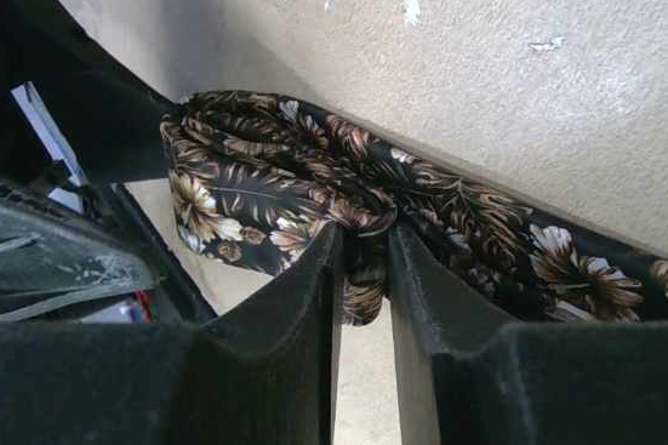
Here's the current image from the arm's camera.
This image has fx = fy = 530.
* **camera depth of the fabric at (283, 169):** 149mm
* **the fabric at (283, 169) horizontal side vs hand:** Left
